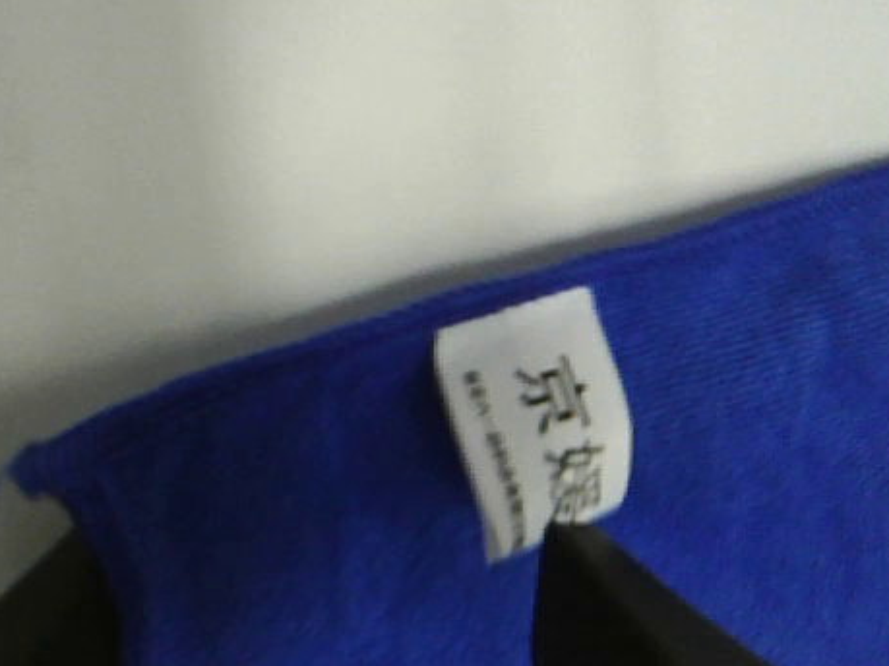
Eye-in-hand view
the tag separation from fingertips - 36 mm.
